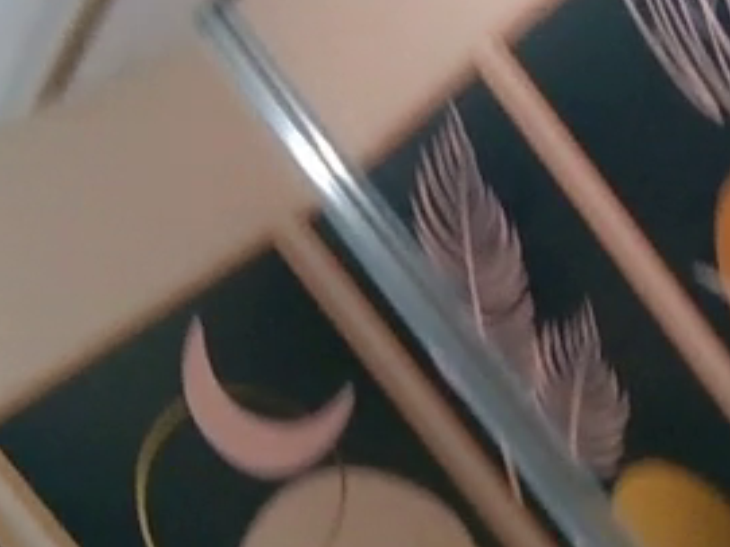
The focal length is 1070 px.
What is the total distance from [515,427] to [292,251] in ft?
0.948

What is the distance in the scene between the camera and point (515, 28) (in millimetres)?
851

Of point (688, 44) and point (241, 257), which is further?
point (241, 257)

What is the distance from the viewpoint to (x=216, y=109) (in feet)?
3.505

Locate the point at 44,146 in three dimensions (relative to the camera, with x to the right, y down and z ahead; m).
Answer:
(-0.272, -0.110, 0.980)

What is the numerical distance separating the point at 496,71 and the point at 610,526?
0.503 metres

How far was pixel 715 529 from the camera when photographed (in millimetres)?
1003

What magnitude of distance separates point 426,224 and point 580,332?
18.8cm

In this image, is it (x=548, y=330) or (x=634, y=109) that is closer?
(x=634, y=109)

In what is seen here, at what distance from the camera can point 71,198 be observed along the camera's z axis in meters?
0.977

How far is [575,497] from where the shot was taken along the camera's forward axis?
3.579ft

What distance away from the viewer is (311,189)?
1.092 m

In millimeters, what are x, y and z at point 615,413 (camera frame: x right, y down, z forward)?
(243, 136, 1013)

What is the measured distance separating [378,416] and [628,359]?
0.250 meters

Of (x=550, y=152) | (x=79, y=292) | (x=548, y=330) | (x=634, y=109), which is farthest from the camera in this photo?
(x=548, y=330)

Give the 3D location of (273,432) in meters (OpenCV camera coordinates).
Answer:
(-0.079, 0.143, 0.992)

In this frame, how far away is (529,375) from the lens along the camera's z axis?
107.1 centimetres

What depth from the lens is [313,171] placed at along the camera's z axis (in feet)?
3.565

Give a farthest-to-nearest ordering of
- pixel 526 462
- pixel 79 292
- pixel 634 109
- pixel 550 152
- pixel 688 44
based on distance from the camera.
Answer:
pixel 526 462 → pixel 79 292 → pixel 550 152 → pixel 634 109 → pixel 688 44

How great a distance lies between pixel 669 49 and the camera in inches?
29.88

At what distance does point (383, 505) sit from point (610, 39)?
1.594 feet

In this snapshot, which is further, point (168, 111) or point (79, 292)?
point (168, 111)

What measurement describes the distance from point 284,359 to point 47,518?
245 millimetres
